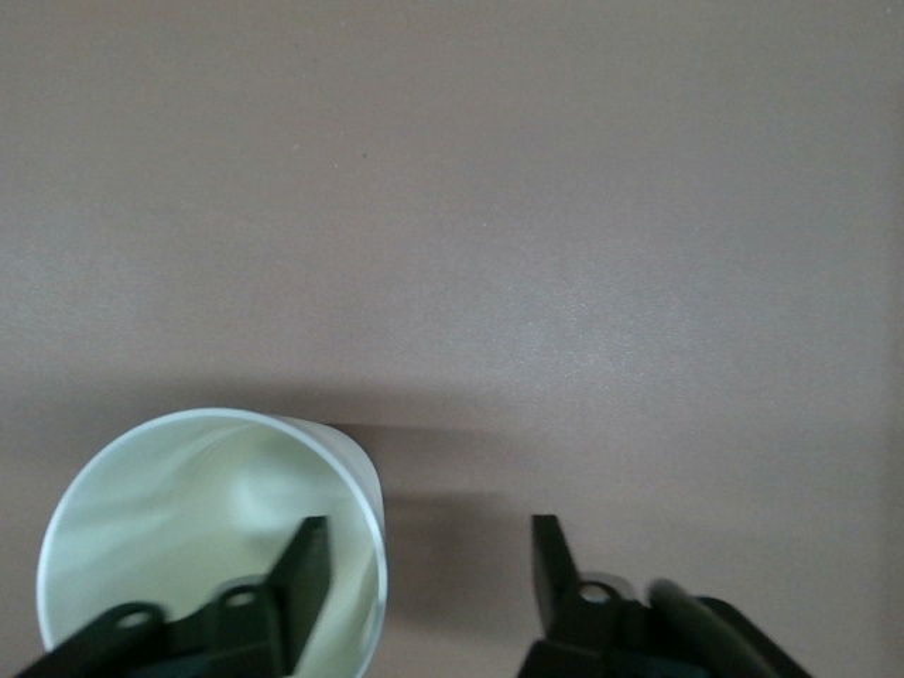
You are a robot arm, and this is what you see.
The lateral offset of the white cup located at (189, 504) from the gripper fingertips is seven centimetres to the left.
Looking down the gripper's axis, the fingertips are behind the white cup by one centimetre.
